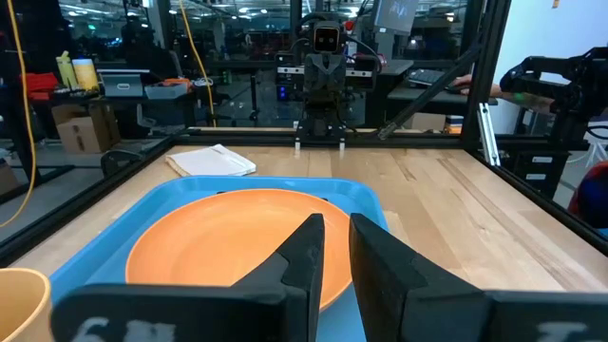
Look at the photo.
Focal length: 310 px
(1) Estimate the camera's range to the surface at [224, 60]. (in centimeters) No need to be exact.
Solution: 333 centimeters.
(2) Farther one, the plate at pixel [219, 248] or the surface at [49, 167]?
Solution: The surface at [49, 167].
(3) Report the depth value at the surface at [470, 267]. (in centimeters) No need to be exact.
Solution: 36 centimeters.
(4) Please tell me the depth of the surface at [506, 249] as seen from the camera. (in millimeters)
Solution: 392 millimeters.
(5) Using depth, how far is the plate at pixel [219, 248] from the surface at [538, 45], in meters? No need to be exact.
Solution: 1.99 meters.
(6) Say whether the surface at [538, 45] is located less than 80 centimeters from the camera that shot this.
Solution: No.
